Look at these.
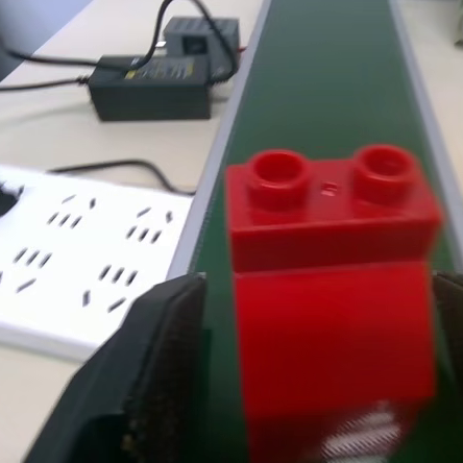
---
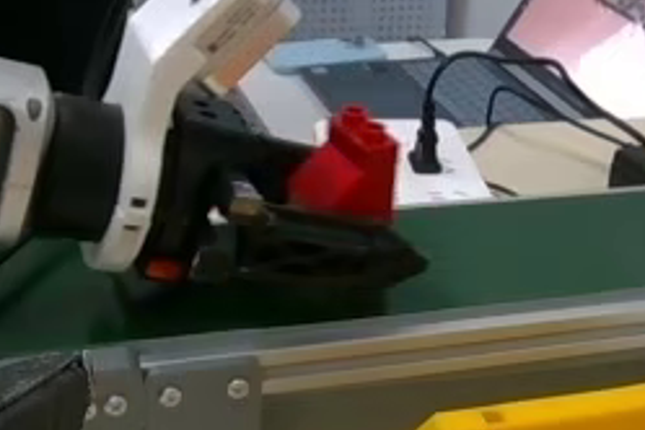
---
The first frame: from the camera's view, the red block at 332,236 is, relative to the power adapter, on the right.
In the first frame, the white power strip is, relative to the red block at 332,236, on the left.
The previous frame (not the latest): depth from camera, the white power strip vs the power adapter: closer
